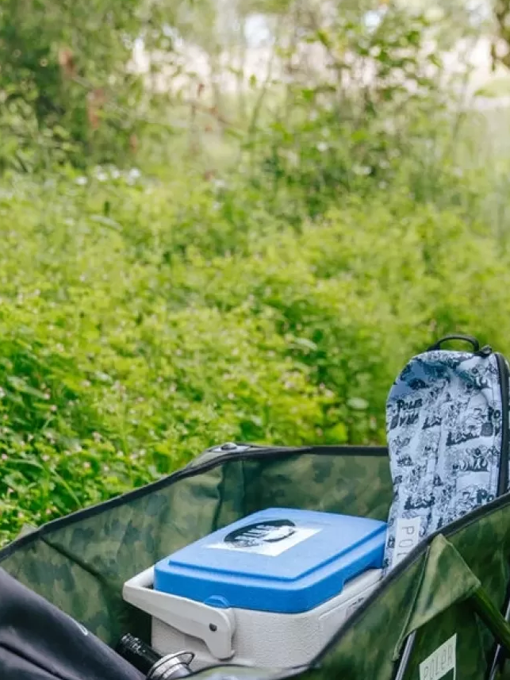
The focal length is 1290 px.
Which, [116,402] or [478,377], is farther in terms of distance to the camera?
[116,402]

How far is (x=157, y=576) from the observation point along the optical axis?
9.04 ft

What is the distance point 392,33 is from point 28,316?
5450 millimetres

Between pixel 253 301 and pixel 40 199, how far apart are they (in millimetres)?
1351

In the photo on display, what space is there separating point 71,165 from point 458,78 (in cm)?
371

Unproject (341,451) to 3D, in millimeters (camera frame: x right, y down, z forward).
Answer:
(230, 299, 3462)

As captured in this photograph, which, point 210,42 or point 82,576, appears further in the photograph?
point 210,42

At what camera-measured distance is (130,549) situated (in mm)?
2906

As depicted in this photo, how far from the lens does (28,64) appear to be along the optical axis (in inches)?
370

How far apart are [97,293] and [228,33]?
7.78 meters

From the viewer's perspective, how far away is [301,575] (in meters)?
2.66

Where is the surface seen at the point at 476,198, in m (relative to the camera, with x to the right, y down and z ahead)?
(1.62, -1.02, 9.86)

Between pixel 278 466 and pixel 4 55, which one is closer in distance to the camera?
pixel 278 466

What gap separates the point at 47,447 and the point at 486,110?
34.3 feet

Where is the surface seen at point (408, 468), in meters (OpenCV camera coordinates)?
(0.38, 0.32, 3.24)

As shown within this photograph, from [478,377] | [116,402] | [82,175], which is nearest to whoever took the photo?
[478,377]

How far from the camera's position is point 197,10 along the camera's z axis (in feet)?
35.9

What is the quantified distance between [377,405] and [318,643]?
386 cm

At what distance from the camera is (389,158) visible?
9520 mm

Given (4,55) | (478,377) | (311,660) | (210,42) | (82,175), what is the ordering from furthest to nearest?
(210,42) > (4,55) > (82,175) > (478,377) > (311,660)

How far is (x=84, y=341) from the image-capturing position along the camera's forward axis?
507 cm

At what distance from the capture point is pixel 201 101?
34.6 feet

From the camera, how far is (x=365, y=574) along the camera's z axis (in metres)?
2.95
